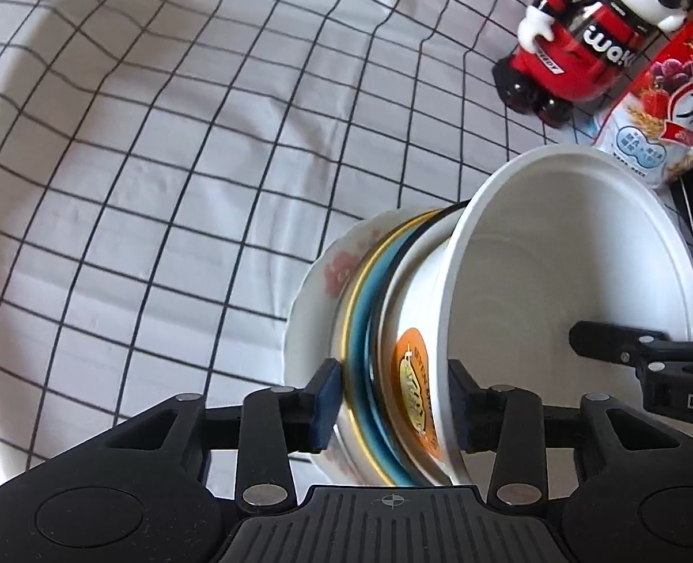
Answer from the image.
In this image, the depth of the white bowl near (575,289) is roughly 6.4 inches.
Between the floral plate near (327,277) and the checked cloth near (159,126), the nearer to the camera turns out to be the floral plate.
The Euclidean distance from the white bowl near (575,289) to the floral plate near (327,277) measures 4.9 inches.
Pixel (247,167) has a depth from the camera of 10.9 inches.
Along the camera's viewing axis, pixel (63,44) is 9.2 inches out.
